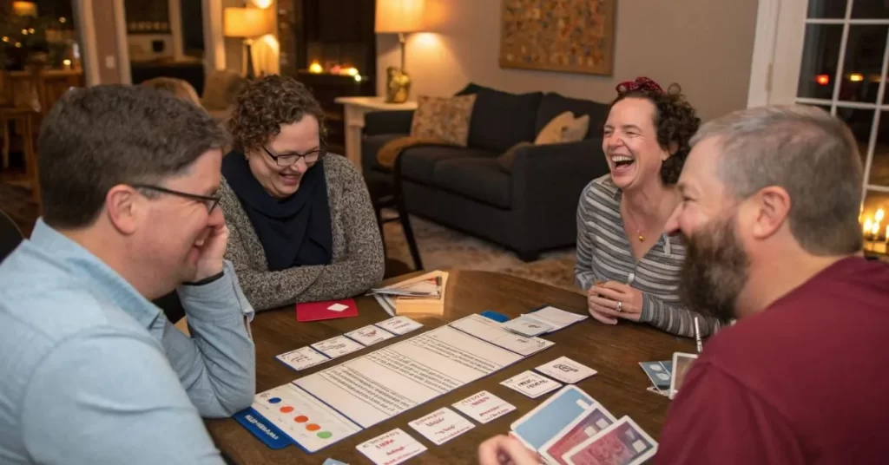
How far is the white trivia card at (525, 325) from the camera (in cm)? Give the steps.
Opposite edges: (507, 321), (550, 331)
True size ~ 10.4 cm
Size in pixels = sqrt((550 - 507)**2 + (331 - 321)**2) = 44 px
Focal length ~ 720 px
Depth = focal length * true size / size in pixels = 720 * 10.4 / 44 = 170.2 cm
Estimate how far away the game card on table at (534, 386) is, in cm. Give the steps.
Opposite edges: (499, 383), (562, 386)
True size ~ 12.2 cm
Size in pixels = sqrt((562 - 499)**2 + (386 - 383)**2) = 63 px
Depth = focal length * true size / size in pixels = 720 * 12.2 / 63 = 139.4 cm
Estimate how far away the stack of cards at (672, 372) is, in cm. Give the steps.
Opposite edges: (639, 363), (692, 363)
True size ~ 10.6 cm
Size in pixels = 692 - 639 = 53 px
Depth = focal length * true size / size in pixels = 720 * 10.6 / 53 = 144.0 cm
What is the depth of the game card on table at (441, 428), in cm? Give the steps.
Opposite edges: (408, 423), (475, 426)
True size ~ 11.5 cm
Size in pixels = sqrt((475 - 408)**2 + (426 - 423)**2) = 67 px
Depth = focal length * true size / size in pixels = 720 * 11.5 / 67 = 123.6 cm
